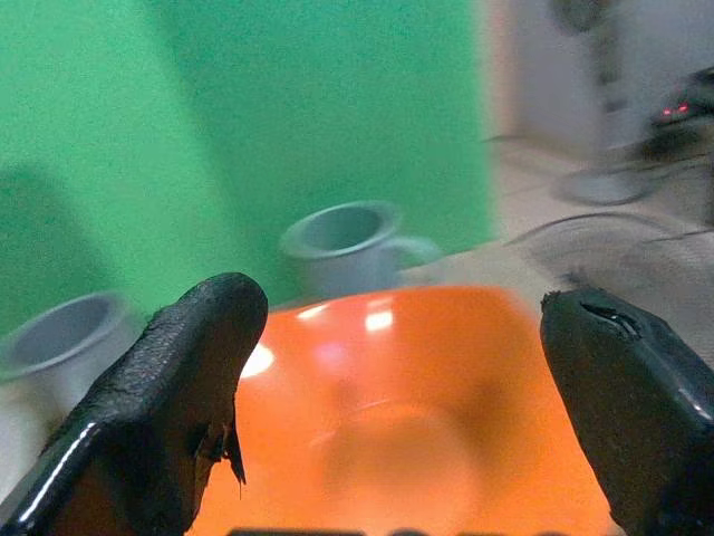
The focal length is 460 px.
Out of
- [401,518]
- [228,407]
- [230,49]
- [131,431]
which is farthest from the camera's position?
[230,49]

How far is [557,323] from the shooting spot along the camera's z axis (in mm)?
93

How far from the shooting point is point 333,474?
241 mm

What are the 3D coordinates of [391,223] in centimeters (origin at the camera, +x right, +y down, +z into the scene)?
(2.4, -3.5, 34.8)

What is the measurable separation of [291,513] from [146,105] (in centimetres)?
28.6

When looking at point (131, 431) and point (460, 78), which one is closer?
point (131, 431)

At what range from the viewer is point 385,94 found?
35.2cm

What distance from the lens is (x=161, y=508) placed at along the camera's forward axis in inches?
2.51

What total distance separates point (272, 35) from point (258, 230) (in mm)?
149

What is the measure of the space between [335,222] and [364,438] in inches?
7.13

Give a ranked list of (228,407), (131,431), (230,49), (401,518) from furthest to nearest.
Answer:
1. (230,49)
2. (401,518)
3. (228,407)
4. (131,431)

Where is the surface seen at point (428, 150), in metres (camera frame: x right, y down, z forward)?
(0.057, -0.099, 0.378)

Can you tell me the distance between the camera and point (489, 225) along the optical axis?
42.0 cm

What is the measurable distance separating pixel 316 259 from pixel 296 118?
0.370 ft

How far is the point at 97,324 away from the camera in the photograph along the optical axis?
344mm

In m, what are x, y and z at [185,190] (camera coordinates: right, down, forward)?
(-0.137, -0.062, 0.359)

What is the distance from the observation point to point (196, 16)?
0.31 metres

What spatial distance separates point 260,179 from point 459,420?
0.23 meters

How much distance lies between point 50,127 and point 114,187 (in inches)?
2.17

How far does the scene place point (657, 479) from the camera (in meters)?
0.06

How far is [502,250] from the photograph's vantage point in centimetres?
41.6

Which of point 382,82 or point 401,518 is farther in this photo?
point 382,82

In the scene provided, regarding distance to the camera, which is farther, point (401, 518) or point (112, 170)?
point (112, 170)
